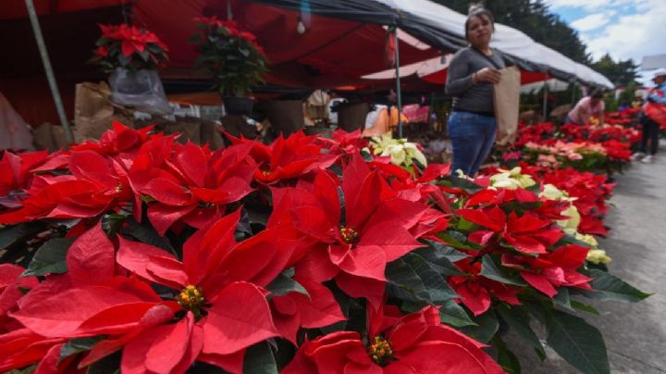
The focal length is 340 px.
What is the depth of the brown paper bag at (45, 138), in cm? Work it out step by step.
Edge pixels: (45, 122), (50, 151)
True span ≈ 22.1 cm
Span in pixels = √((50 - 45)² + (151 - 122)²) = 29 px
Depth = focal length × true span / span in pixels = 340 × 22.1 / 29 = 259.1 cm
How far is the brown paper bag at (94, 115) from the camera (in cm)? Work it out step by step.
Edge pixels: (93, 82), (93, 139)
True span ≈ 36.5 cm
Span in pixels = 139 - 82 = 57 px
Depth = focal length × true span / span in pixels = 340 × 36.5 / 57 = 217.7 cm
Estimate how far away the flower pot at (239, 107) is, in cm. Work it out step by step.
Edge pixels: (223, 104), (253, 106)
True span ≈ 28.0 cm
Span in pixels = √((253 - 223)² + (106 - 104)²) = 30 px
Depth = focal length × true span / span in pixels = 340 × 28.0 / 30 = 317.3 cm
